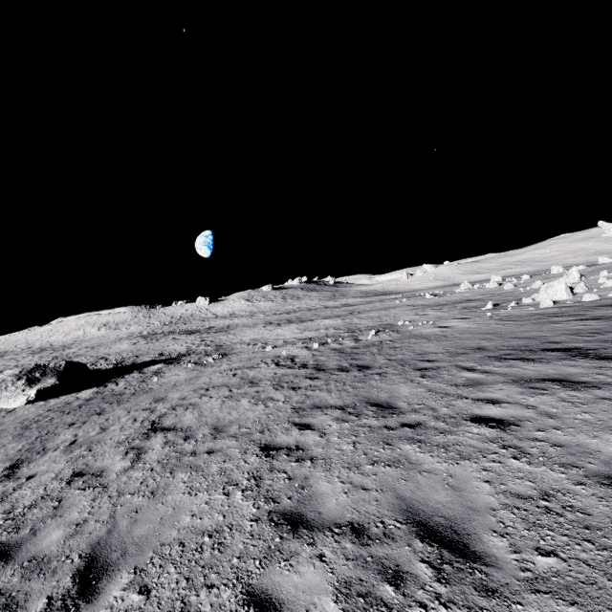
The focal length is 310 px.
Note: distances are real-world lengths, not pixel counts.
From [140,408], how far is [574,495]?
12.0 meters

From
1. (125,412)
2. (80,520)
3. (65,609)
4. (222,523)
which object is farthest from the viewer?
(125,412)

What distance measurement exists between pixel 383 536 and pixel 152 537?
9.99 feet

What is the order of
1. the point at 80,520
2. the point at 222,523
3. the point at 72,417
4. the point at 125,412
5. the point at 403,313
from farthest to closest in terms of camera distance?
1. the point at 403,313
2. the point at 72,417
3. the point at 125,412
4. the point at 80,520
5. the point at 222,523

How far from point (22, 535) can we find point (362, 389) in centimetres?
734

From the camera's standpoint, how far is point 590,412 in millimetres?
5410

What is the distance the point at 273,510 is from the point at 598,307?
1886cm

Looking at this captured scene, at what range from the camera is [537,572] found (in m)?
2.78

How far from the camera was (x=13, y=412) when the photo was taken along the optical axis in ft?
49.5

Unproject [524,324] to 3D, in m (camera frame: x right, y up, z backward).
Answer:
(10.13, -0.86, -14.18)

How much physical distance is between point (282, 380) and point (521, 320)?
12.3 m

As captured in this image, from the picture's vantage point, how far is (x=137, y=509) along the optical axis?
4816 millimetres

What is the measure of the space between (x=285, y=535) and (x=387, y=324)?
19.6 m

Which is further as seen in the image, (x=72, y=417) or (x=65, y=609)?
(x=72, y=417)

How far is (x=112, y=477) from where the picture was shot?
604cm

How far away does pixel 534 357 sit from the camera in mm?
9125

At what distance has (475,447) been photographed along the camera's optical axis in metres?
4.95

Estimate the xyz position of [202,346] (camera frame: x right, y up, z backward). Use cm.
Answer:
(-990, -388, -2919)

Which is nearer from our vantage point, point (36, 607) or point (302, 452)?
point (36, 607)

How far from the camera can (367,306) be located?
43.0m

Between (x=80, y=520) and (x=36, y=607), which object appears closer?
(x=36, y=607)

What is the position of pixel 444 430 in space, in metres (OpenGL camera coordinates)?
(2.55, -2.30, -5.65)

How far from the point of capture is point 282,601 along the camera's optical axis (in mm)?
2908
